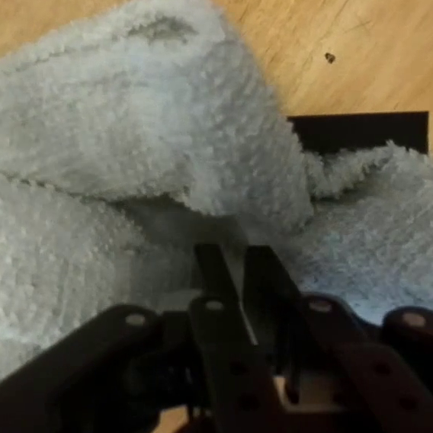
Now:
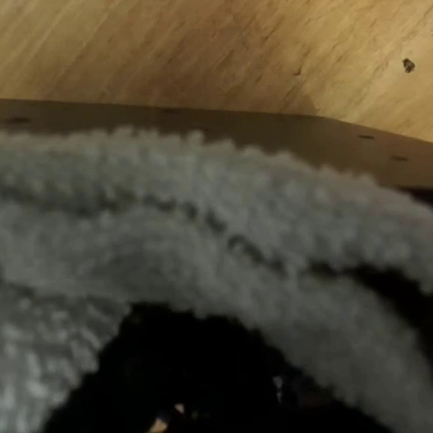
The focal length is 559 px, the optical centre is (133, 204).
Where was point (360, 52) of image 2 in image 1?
[288, 53]
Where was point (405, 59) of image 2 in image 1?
[327, 53]
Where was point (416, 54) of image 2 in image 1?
[335, 48]
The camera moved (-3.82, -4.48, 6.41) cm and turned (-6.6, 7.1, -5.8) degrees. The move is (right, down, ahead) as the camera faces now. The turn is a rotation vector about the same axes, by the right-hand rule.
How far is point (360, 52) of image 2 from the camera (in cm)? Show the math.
In image 1: (288, 53)
Lens distortion: small
With the camera's turn undone = (288, 53) rotated by (6.6, -7.1, 5.8) degrees = (238, 0)
Parallax in x = 238 - 360 = -122 px
Pixels from centre = 238 - 133 = 105 px
Depth = (focal length * move right - pixels from centre * move ahead) / parallax = (559 * (-3.82) - 105 * 6.41) / (-122) = (-2135.38 - 673.05) / (-122) = -2808.43 / (-122) = 23.0 cm
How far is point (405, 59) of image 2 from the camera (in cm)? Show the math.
In image 1: (327, 53)
Lens distortion: small
With the camera's turn undone = (327, 53) rotated by (6.6, -7.1, 5.8) degrees = (275, 6)
Parallax in x = 275 - 405 = -130 px
Pixels from centre = 275 - 133 = 142 px
Depth = (focal length * move right - pixels from centre * move ahead) / parallax = (559 * (-3.82) - 142 * 6.41) / (-130) = (-2135.38 - 910.22) / (-130) = -3045.6 / (-130) = 23.4 cm
